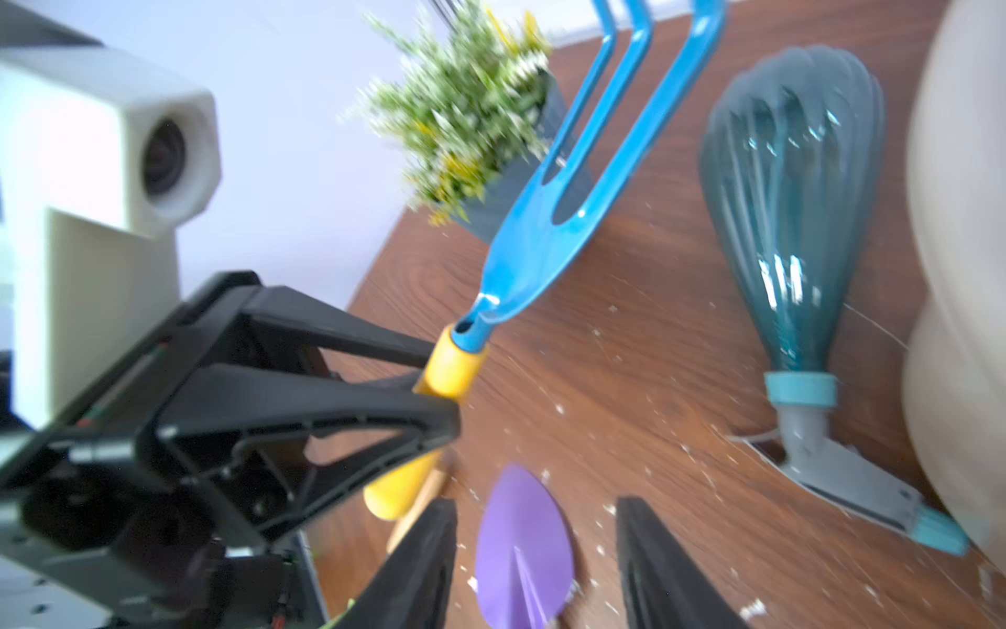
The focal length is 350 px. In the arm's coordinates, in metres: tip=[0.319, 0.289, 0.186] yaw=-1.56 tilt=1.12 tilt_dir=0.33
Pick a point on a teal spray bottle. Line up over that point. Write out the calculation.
Teal spray bottle: at (788, 217)
Going straight down, the gripper lands at: (672, 541)
Gap right in the picture ≈ 0.103 m
Gap up in the picture ≈ 0.136 m
Picture right, in the arm's axes = (cos(yaw), sin(yaw)) = (cos(-1.56), sin(-1.56)) = (0.011, -1.000)
Picture up, in the arm's axes = (-sin(yaw), cos(yaw)) = (1.000, 0.011)
Move = gap right · picture right + gap up · picture up = 0.103 · (0.011, -1.000) + 0.136 · (1.000, 0.011) = (0.137, -0.102) m
New position = tip + move = (0.319, 0.289) + (0.137, -0.102) = (0.456, 0.187) m
Length of the move = √(0.137² + (-0.102)²) = 0.171 m
Lined up before the move (within 0.02 m)? 0.171 ≥ 0.02, so no
